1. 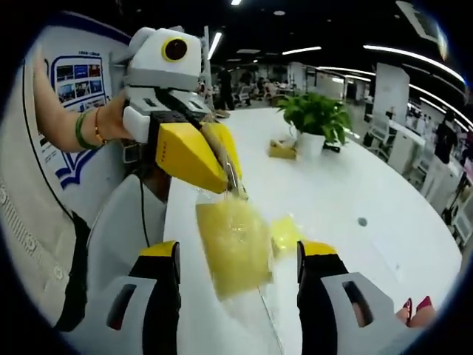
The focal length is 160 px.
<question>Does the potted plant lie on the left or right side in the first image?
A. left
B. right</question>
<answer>B.</answer>
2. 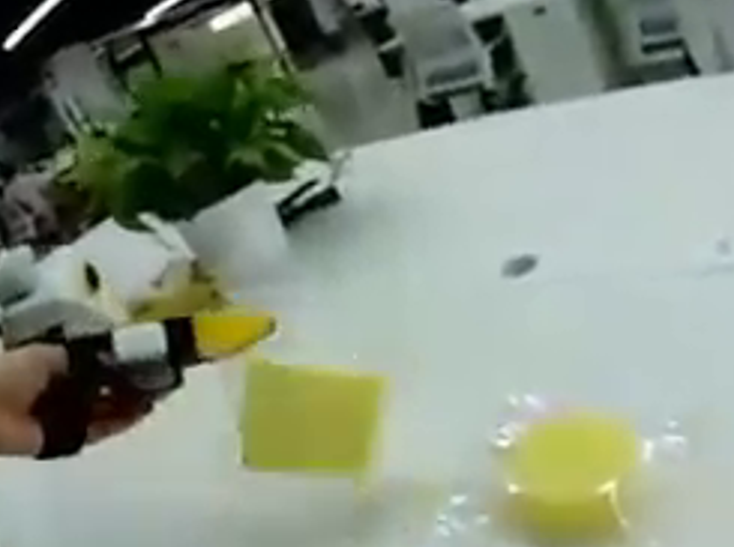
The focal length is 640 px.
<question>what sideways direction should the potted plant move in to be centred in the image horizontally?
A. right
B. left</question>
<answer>A.</answer>
